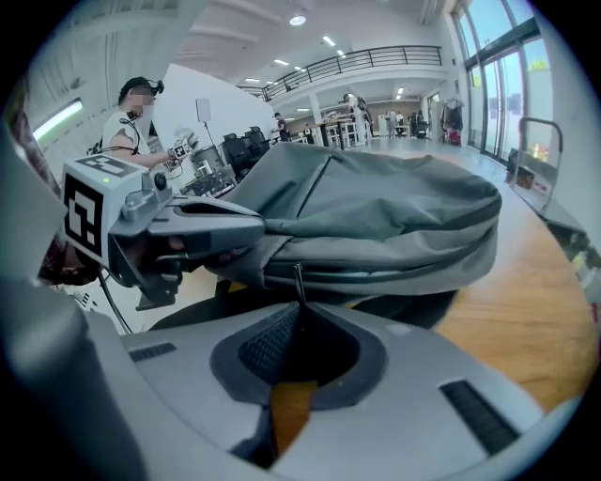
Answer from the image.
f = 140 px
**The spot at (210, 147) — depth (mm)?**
2399 mm

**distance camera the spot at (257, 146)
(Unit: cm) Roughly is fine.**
303 cm

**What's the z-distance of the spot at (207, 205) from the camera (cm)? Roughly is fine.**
14 cm

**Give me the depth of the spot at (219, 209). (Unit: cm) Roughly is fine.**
14 cm

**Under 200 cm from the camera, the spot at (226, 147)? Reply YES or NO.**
NO

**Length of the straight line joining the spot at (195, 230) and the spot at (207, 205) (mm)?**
53 mm

